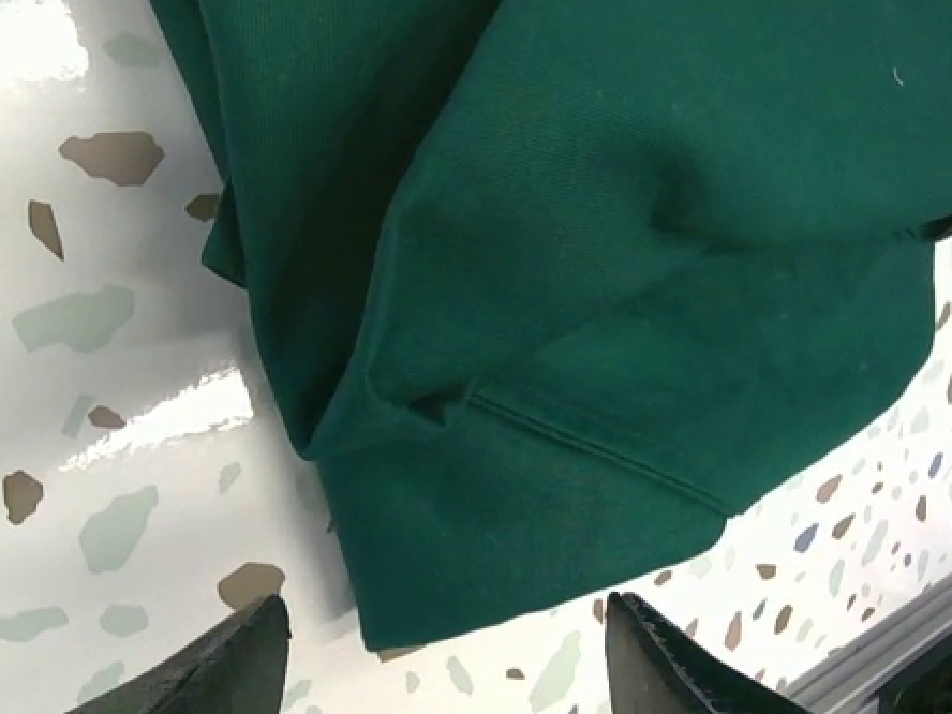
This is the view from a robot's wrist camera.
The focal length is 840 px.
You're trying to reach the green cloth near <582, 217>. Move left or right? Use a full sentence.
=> To reach the green cloth near <582, 217>, the hand has to go right.
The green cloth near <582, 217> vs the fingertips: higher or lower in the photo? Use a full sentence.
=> The green cloth near <582, 217> is higher in the photo.
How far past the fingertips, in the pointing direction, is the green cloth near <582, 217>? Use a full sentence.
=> Along where the gripper points, the separation between its tips and the green cloth near <582, 217> is 81 mm.
